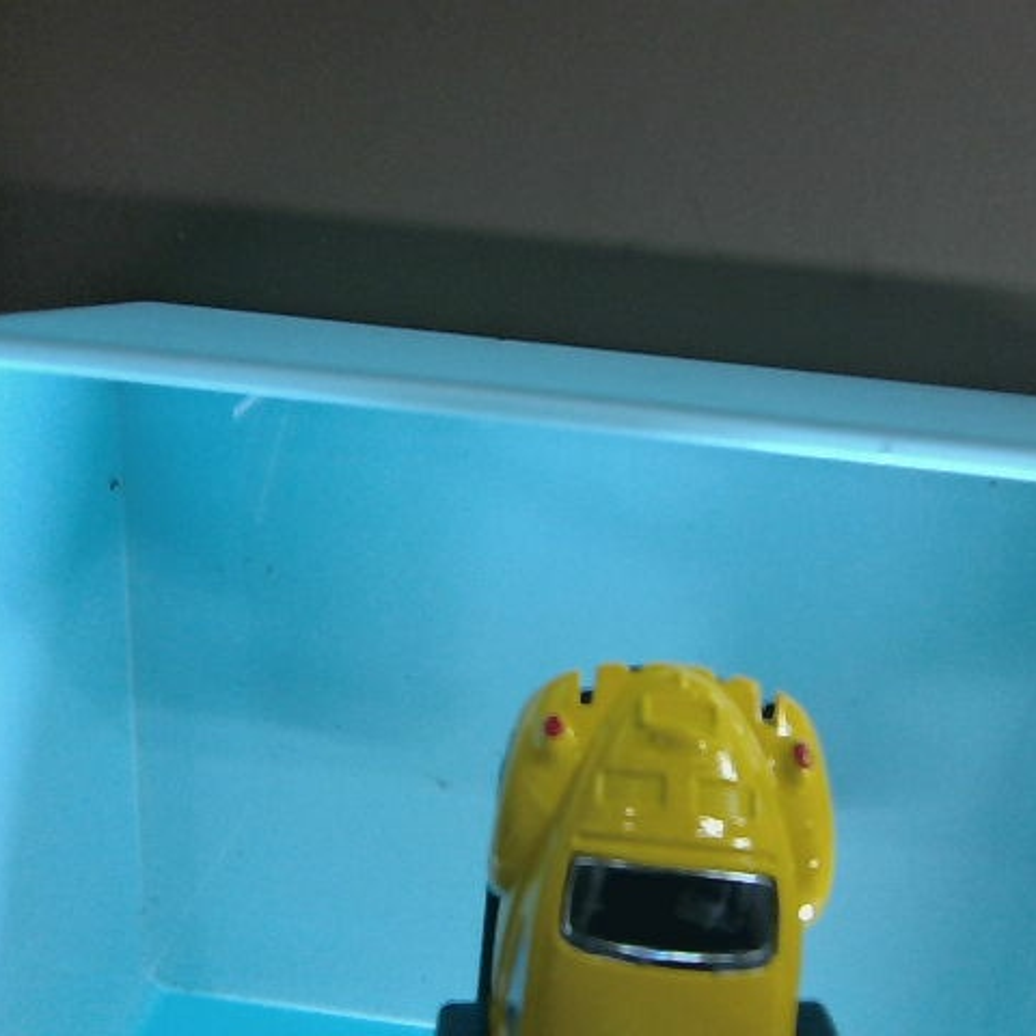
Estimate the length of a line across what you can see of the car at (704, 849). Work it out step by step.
Real size ≈ 4.6 cm
Edges: (491, 849), (834, 849)
Size in the image = 834 - 491 = 343 px
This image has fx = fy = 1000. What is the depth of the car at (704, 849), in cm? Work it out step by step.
Distance from the camera = focal length * real size / size in the image = 1000 * 4.6 / 343 = 13.4 cm
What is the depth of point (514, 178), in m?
0.23
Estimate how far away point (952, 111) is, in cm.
21.6
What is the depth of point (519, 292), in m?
0.23
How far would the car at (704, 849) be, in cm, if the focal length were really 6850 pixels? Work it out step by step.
Distance from the camera = focal length * real size / size in the image = 6850 * 4.6 / 343 = 91.9 cm
